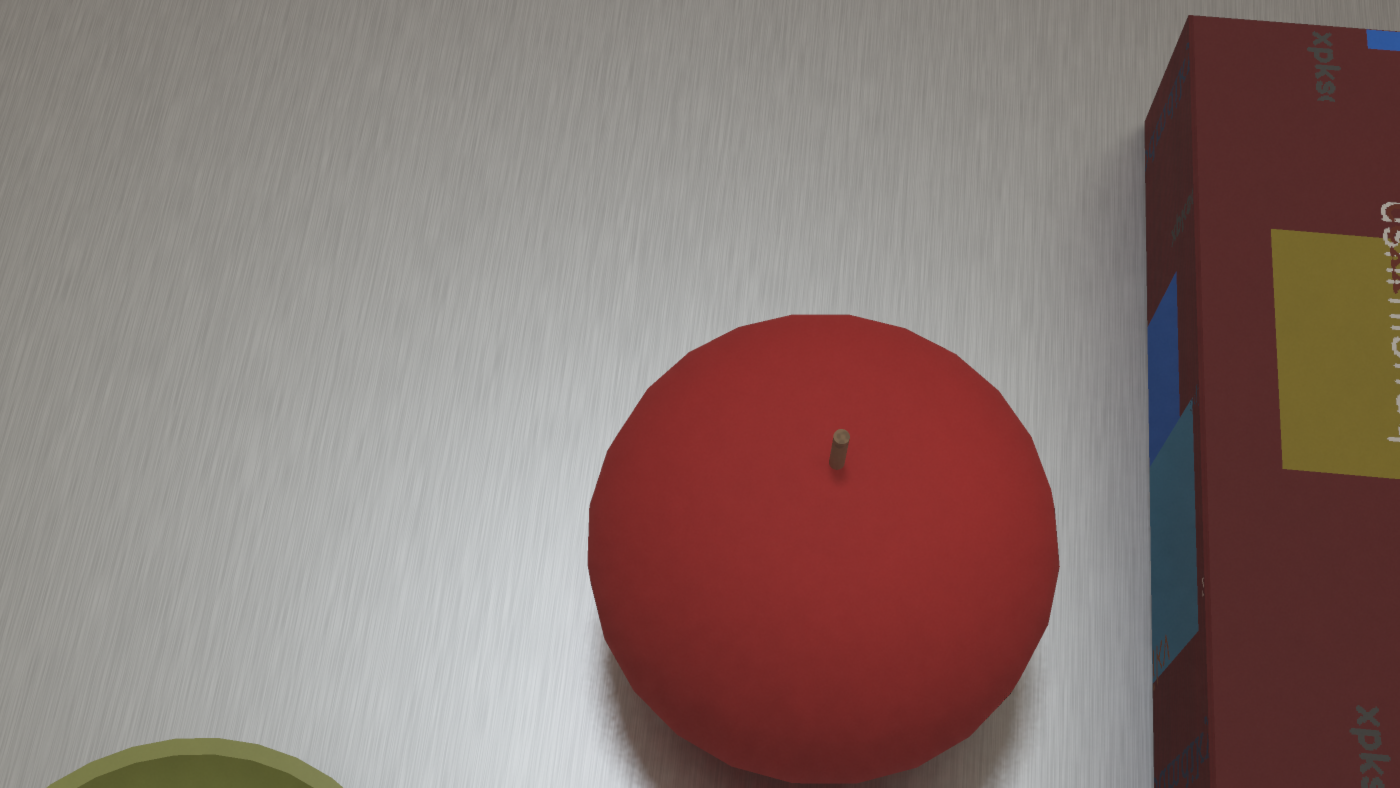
Input: Which is closer to where the photo was taken from, the surface at (996,706) or the surface at (464,303)?
Output: The nearer one is the surface at (996,706).
Input: Which is closer to where the photo was taken from, the surface at (994,520) or the surface at (364,499)?
Output: The nearer one is the surface at (994,520).
Input: Estimate, in the real 3D scene, the distance from the surface at (615,421) to the surface at (1394,434). Answer in m.
Output: It's about 0.150m.
Input: Tell me how far into the scene the surface at (1192,299) sits, measured from the camera. Answer in m.
Output: That's 0.334m.
Input: How far away does the surface at (1394,434) sit from the point where this was shot, in m?
Output: That's 0.319m.
Input: How far back from the lens is the surface at (615,421), in m?
Output: 0.364m or so.
Input: How far does the surface at (994,520) sit from the surface at (464,303), in m?
Output: I get 0.141m.
